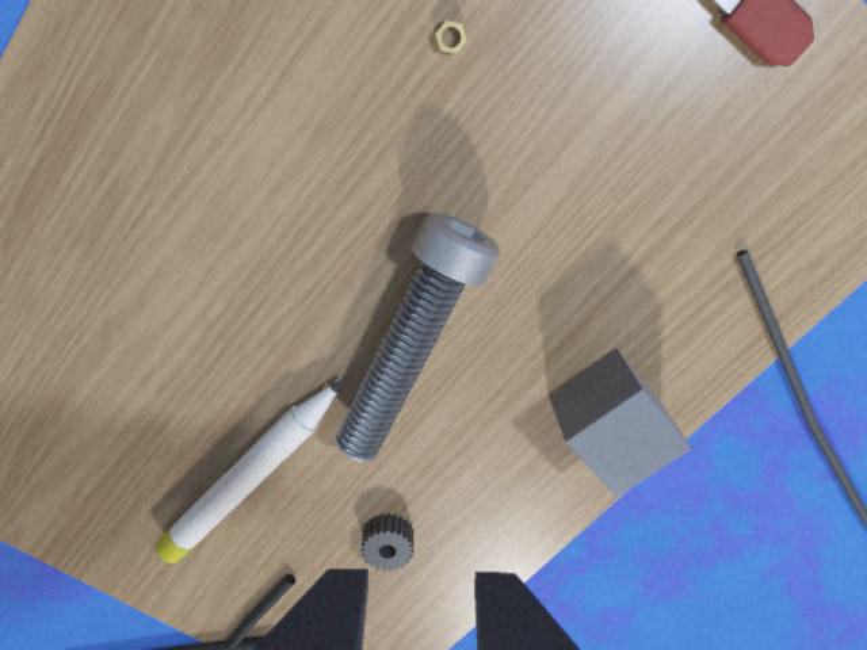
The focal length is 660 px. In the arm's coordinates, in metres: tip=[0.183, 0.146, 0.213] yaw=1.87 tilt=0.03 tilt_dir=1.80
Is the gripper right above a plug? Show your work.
Plug: at (770, 27)
Where the gripper would land: (419, 332)
Offset right in the picture ≈ 0.117 m
Offset up in the picture ≈ 0.110 m
Picture right, in the arm's axes = (cos(yaw), sin(yaw)) = (cos(1.87), sin(1.87)) = (-0.295, 0.956)
Picture up, in the arm's axes = (-sin(yaw), cos(yaw)) = (-0.956, -0.295)
Move = offset right × picture right + offset up × picture up = 0.117 × (-0.295, 0.956) + 0.110 × (-0.956, -0.295) = (-0.140, 0.079) m
New position = tip + move = (0.183, 0.146) + (-0.140, 0.079) = (0.043, 0.225) m
Distance to move = √((-0.140)² + 0.079²) = 0.161 m
Lined up (within 0.02 m)? 0.161 ≥ 0.02, so no
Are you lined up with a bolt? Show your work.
Bolt: at (416, 328)
Where the gripper would land: (419, 332)
Offset right in the picture ≈ -0.001 m
Offset up in the picture ≈ 0.003 m
Picture right, in the arm's axes = (cos(yaw), sin(yaw)) = (cos(1.87), sin(1.87)) = (-0.295, 0.956)
Picture up, in the arm's axes = (-sin(yaw), cos(yaw)) = (-0.956, -0.295)
Move = offset right × picture right + offset up × picture up = -0.001 × (-0.295, 0.956) + 0.003 × (-0.956, -0.295) = (-0.003, -0.002) m
New position = tip + move = (0.183, 0.146) + (-0.003, -0.002) = (0.180, 0.144) m
Distance to move = √((-0.003)² + (-0.002)²) = 0.004 m
Lined up (within 0.02 m)? 0.004 < 0.02, so yes
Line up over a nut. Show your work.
Nut: at (461, 41)
Where the gripper would land: (419, 332)
Offset right in the picture ≈ 0.012 m
Offset up in the picture ≈ 0.103 m
Picture right, in the arm's axes = (cos(yaw), sin(yaw)) = (cos(1.87), sin(1.87)) = (-0.295, 0.956)
Picture up, in the arm's axes = (-sin(yaw), cos(yaw)) = (-0.956, -0.295)
Move = offset right × picture right + offset up × picture up = 0.012 × (-0.295, 0.956) + 0.103 × (-0.956, -0.295) = (-0.102, -0.019) m
New position = tip + move = (0.183, 0.146) + (-0.102, -0.019) = (0.081, 0.127) m
Distance to move = √((-0.102)² + (-0.019)²) = 0.104 m
Lined up before moving (within 0.02 m)? 0.104 ≥ 0.02, so no
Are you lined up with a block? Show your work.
Block: at (617, 424)
Where the gripper would land: (419, 332)
Offset right in the picture ≈ 0.077 m
Offset up in the picture ≈ -0.031 m
Picture right, in the arm's axes = (cos(yaw), sin(yaw)) = (cos(1.87), sin(1.87)) = (-0.295, 0.956)
Picture up, in the arm's axes = (-sin(yaw), cos(yaw)) = (-0.956, -0.295)
Move = offset right × picture right + offset up × picture up = 0.077 × (-0.295, 0.956) + (-0.031) × (-0.956, -0.295) = (0.007, 0.083) m
New position = tip + move = (0.183, 0.146) + (0.007, 0.083) = (0.190, 0.229) m
Distance to move = √(0.007² + 0.083²) = 0.083 m
Lined up (within 0.02 m)? 0.083 ≥ 0.02, so no
